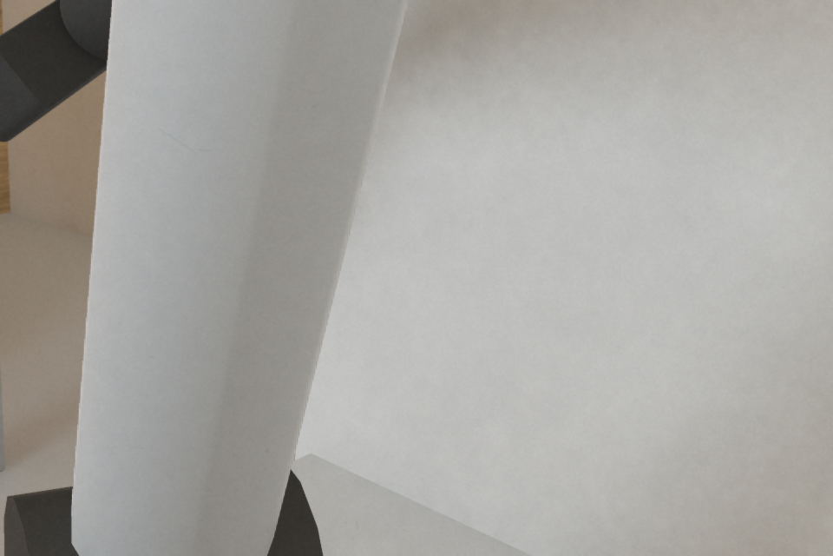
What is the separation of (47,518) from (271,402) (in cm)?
9.2

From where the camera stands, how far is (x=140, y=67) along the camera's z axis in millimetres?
219

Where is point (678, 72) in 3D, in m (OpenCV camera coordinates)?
(0.107, -0.084, 0.491)

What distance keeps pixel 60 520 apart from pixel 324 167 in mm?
148

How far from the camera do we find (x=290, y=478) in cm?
35.3

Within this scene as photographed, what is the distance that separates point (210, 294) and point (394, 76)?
0.359 meters

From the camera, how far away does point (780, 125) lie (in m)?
0.469

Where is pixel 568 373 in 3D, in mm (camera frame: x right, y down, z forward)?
(71, 45, 557)

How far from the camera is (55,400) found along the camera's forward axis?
2.861m

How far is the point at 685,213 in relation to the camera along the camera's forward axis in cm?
50.2

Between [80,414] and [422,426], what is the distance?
0.340m

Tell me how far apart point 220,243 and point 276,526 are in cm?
12.2

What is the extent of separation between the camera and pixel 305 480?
0.652 meters

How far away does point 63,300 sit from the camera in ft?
11.517

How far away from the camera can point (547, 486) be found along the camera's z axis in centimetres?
57.9

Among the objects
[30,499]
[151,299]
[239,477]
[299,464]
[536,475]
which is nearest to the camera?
[151,299]

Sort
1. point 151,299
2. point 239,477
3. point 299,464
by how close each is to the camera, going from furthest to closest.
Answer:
1. point 299,464
2. point 239,477
3. point 151,299

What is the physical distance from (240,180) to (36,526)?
5.63 inches

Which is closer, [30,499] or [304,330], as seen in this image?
[304,330]

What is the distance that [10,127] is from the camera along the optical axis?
0.509 metres

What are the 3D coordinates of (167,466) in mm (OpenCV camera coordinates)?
(-57, 43, 277)

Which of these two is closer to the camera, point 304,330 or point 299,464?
point 304,330
